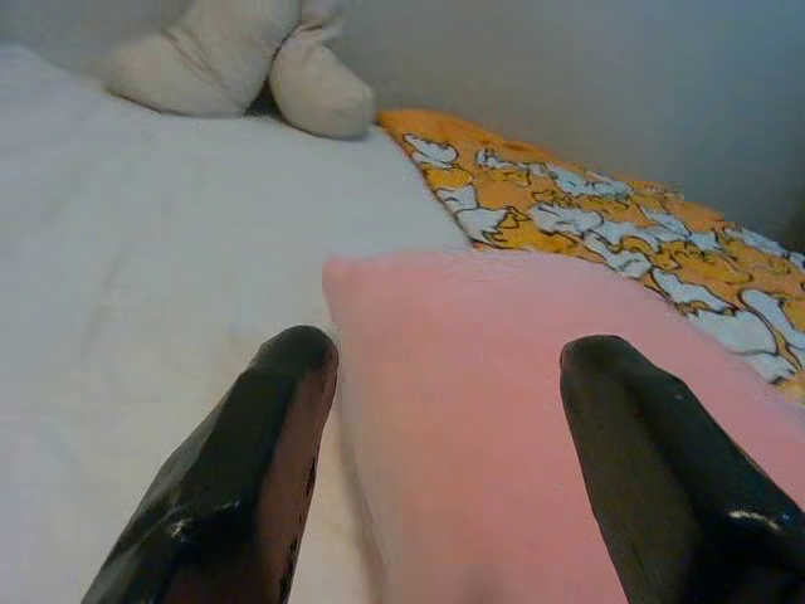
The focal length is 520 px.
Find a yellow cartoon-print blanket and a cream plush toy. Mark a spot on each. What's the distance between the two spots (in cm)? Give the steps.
Yellow cartoon-print blanket: pixel (516, 198), depth ≈ 87.7 cm
Cream plush toy: pixel (203, 68), depth ≈ 87.4 cm
Offset across the image ≈ 57.8 cm
Depth offset = 87.7 - 87.4 = 0.3 cm
Distance = √(offset across the image² + depth offset²) = √(57.8² + 0.3²) = 57.8 cm
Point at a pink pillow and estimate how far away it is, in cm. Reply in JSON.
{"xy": [479, 510], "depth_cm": 20.1}
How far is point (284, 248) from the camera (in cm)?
55.2
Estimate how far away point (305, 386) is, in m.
0.081
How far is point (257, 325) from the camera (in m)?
0.425
